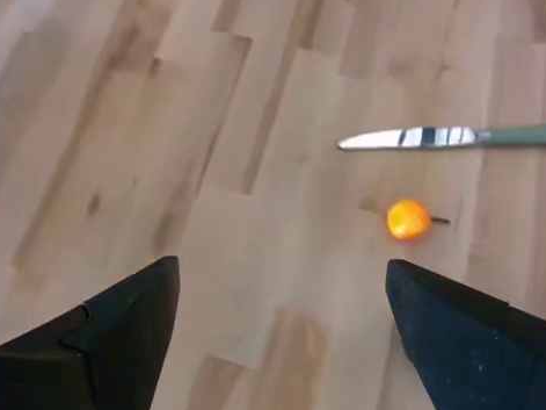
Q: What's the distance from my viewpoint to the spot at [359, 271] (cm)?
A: 30 centimeters
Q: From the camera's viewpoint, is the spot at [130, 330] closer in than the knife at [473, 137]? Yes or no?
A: Yes
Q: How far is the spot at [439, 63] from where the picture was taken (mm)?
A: 355 millimeters
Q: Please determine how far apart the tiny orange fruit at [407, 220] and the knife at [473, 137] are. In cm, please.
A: 11 centimeters
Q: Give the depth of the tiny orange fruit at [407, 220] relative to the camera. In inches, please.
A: 11 inches
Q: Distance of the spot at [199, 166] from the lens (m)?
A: 0.32 meters
